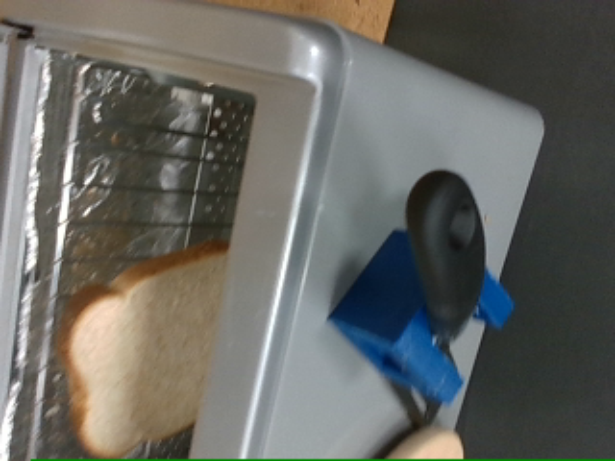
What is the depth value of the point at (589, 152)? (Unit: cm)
46.2 cm.
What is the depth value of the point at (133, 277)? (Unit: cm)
28.2 cm.
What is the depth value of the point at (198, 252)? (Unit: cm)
30.6 cm.
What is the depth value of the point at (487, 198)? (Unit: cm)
30.1 cm.
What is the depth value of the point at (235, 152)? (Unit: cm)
39.4 cm.
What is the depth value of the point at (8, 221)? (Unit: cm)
29.2 cm.
